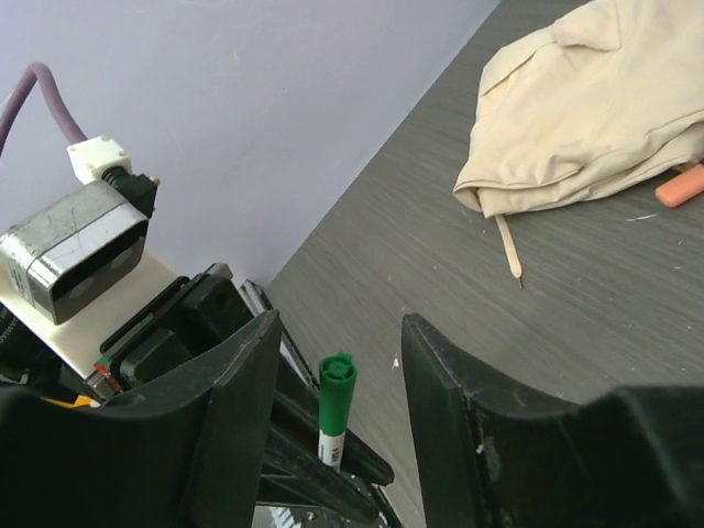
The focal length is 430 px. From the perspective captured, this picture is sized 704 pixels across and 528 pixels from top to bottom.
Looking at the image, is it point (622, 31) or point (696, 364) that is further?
point (622, 31)

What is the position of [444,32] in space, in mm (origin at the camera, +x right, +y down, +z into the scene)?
(176, -421, 763)

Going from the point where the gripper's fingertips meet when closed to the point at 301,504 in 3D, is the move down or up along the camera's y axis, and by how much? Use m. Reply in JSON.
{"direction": "down", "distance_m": 0.092}

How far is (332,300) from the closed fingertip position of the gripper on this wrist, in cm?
48.9

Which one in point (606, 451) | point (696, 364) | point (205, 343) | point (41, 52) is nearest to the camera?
point (606, 451)

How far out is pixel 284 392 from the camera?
19.5 cm

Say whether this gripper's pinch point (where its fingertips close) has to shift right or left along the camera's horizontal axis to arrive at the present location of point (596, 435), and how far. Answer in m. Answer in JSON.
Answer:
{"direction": "right", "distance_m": 0.026}

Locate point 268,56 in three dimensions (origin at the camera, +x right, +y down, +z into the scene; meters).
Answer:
(-0.118, -0.324, 0.656)

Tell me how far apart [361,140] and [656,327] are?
1.861 feet

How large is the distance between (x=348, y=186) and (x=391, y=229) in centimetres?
22.8

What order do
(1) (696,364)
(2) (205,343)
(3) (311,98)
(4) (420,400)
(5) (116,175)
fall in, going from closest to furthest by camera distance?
(4) (420,400) < (5) (116,175) < (2) (205,343) < (1) (696,364) < (3) (311,98)

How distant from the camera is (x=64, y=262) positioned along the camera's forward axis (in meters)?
0.138

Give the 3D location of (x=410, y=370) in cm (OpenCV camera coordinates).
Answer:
(1.9, 2.9, 12.4)

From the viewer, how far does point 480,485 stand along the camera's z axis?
2.55 inches

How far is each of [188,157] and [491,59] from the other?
47.4 cm

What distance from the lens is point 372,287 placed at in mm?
595

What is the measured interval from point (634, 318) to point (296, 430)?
324 mm

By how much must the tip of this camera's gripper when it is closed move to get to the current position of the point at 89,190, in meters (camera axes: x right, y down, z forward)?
(-0.090, -0.046, 0.005)

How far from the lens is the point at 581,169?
0.435 metres

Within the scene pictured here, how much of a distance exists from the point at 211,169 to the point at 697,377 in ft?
2.160

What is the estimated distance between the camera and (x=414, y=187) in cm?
63.6

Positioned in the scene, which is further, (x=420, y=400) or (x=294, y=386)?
(x=294, y=386)

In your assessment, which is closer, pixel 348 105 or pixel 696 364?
pixel 696 364

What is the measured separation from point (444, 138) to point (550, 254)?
27.2 cm

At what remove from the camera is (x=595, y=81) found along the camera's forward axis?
46.0cm

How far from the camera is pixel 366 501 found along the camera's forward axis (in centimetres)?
18.7

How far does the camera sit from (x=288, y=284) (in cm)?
73.1
